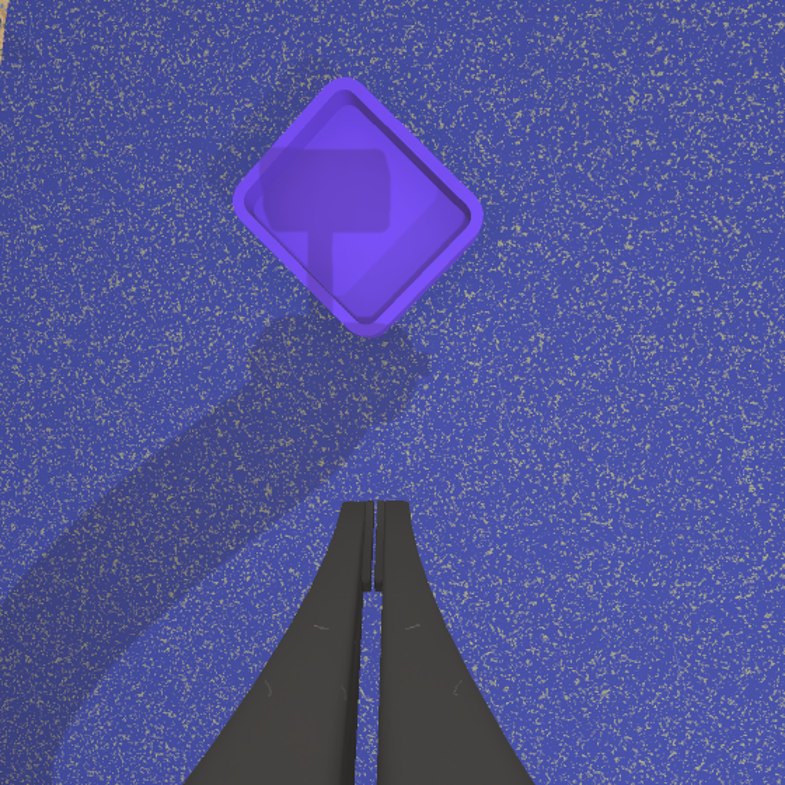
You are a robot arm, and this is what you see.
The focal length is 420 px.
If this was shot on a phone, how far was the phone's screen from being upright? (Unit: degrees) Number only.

84

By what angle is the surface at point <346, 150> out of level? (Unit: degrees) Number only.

0

